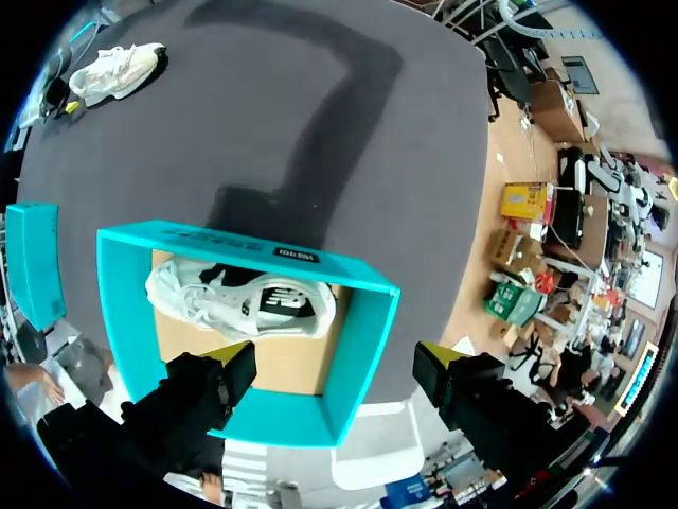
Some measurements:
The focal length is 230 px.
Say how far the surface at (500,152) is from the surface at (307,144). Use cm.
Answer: Approx. 167.2 cm
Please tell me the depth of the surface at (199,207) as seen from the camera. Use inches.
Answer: Approx. 11.7 in
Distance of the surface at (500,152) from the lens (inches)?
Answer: Approx. 47.4 in
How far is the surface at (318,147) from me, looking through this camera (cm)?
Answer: Approx. 31.3 cm
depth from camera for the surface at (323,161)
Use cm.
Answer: Approx. 31.9 cm
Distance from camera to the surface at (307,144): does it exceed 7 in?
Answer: Yes
